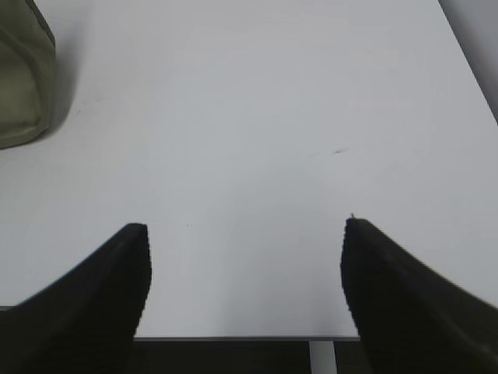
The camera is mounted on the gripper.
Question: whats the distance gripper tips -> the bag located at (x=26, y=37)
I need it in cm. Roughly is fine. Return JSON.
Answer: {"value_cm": 33}

